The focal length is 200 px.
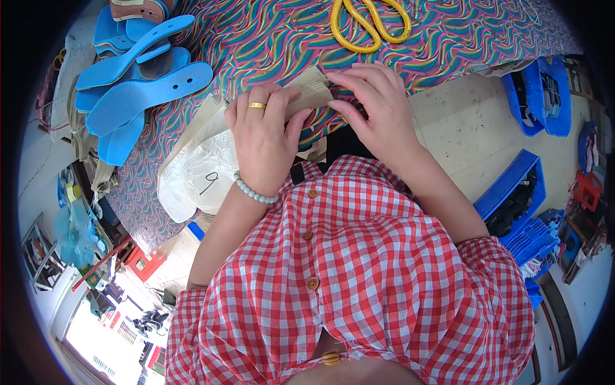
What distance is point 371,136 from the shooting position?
0.706ft

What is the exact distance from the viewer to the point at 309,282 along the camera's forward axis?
0.527 ft

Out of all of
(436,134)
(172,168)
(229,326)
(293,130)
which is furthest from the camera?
(436,134)

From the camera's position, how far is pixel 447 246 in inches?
5.54

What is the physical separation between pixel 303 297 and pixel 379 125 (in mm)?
188

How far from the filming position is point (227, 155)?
0.909 feet

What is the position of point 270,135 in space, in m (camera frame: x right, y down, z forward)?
(-0.051, -0.065, 0.189)

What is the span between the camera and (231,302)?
0.140 meters

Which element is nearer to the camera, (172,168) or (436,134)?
(172,168)

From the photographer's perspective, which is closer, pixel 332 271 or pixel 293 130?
pixel 332 271

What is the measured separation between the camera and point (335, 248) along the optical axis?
0.576 ft

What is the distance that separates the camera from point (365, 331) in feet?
0.393

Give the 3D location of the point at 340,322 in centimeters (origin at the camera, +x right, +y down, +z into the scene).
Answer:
(1.6, 9.4, 12.8)

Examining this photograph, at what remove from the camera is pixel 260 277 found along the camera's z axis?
0.499 feet

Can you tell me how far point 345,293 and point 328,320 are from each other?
0.027 metres

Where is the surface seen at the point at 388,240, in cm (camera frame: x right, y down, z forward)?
(5.8, 3.5, 15.7)

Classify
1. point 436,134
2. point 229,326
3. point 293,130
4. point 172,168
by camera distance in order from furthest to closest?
point 436,134 → point 172,168 → point 293,130 → point 229,326

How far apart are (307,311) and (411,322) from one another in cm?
8.4

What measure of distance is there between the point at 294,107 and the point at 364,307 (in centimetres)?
23.2

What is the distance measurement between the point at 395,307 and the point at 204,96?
37.0 cm

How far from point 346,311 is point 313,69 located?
10.56 inches

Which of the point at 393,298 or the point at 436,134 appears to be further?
the point at 436,134

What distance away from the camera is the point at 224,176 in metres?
0.297
